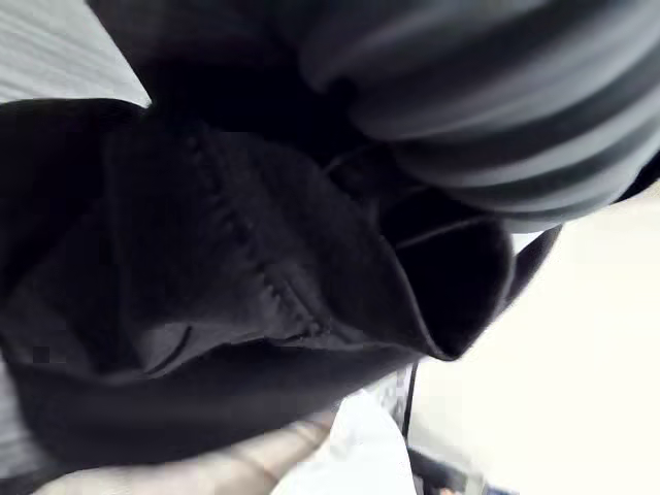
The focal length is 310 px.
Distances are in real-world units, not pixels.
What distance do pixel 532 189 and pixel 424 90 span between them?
33 millimetres

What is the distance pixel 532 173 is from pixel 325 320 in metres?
0.055

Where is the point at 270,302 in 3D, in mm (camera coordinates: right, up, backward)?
(-17, -11, -77)

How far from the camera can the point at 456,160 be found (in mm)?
63

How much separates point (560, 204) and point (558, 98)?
0.028 m

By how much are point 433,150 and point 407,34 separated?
2.2 centimetres

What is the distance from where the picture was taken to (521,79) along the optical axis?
0.048 metres

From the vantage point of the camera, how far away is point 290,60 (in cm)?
5.6

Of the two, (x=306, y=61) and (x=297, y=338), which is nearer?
(x=306, y=61)

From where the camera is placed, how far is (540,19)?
0.041 meters

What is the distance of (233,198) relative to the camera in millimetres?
77

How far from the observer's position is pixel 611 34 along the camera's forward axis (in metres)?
0.037

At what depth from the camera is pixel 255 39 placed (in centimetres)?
5.3

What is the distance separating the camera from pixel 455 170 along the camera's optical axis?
0.209 feet

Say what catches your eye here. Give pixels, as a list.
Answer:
- black cloth [207, 259]

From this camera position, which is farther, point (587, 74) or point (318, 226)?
point (318, 226)

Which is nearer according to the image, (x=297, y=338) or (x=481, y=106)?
(x=481, y=106)

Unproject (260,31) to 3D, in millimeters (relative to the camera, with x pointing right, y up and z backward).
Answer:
(-13, 37, -51)
